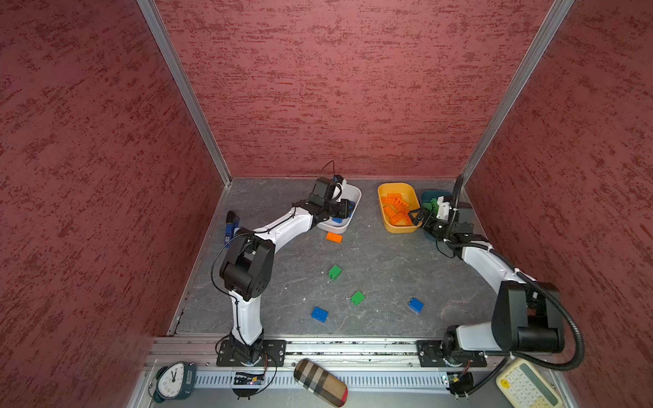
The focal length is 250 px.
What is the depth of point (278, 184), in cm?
122.1
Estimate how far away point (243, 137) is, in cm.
108.8
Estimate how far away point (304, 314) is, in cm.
83.1
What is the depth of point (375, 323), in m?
0.816
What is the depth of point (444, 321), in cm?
82.5
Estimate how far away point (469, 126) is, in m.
1.046
